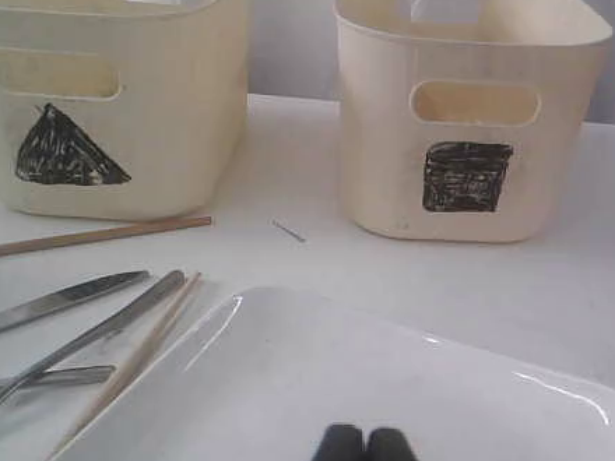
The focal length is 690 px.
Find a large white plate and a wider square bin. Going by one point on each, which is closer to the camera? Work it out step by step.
Large white plate: pixel (541, 457), depth ≈ 33.6 cm
Wider square bin: pixel (470, 78), depth ≈ 42.8 cm
Compare the depths: 33.6 < 42.8
Closer: large white plate
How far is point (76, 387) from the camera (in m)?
0.372
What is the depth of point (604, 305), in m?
0.455
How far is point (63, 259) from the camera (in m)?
0.477
